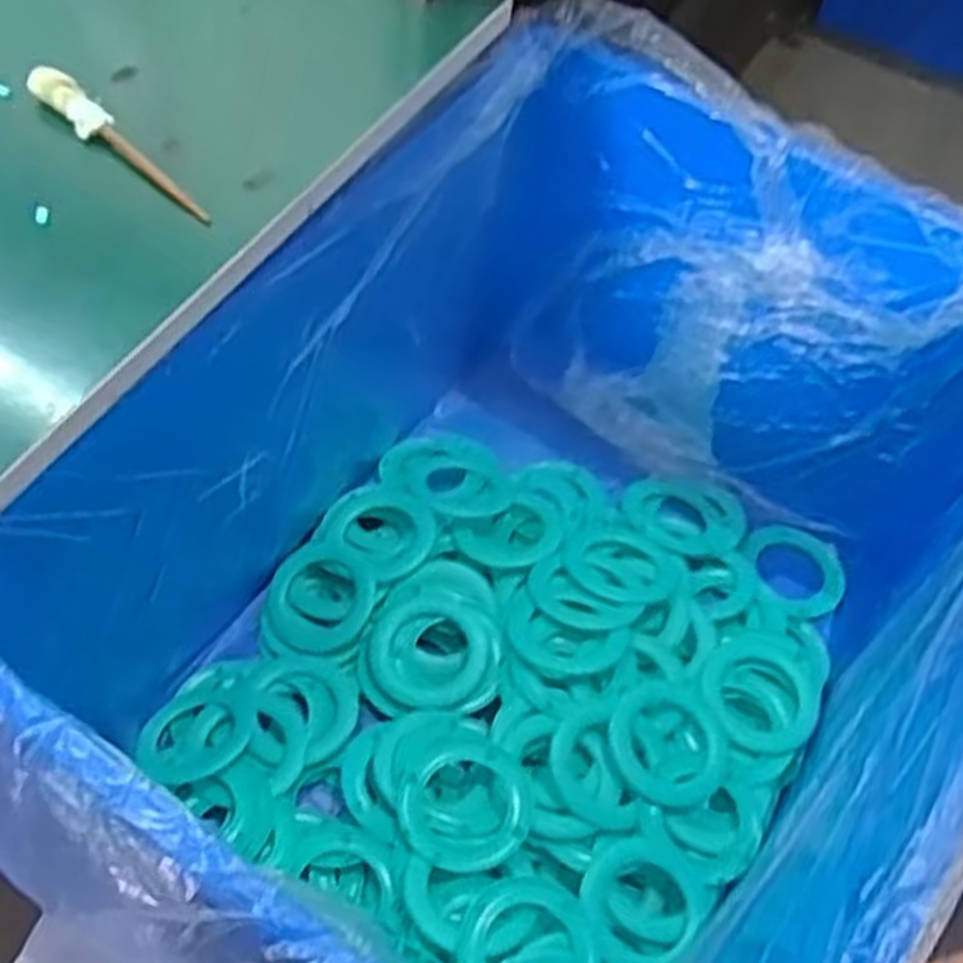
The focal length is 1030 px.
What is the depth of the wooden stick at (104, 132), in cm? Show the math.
Edge pixels: (32, 69), (204, 225)
Actual size ≈ 14.6 cm
Apparent size = √((204 − 32)² + (225 − 69)²) = 232 px
Depth = focal length × actual size / apparent size = 1030 × 14.6 / 232 = 64.8 cm
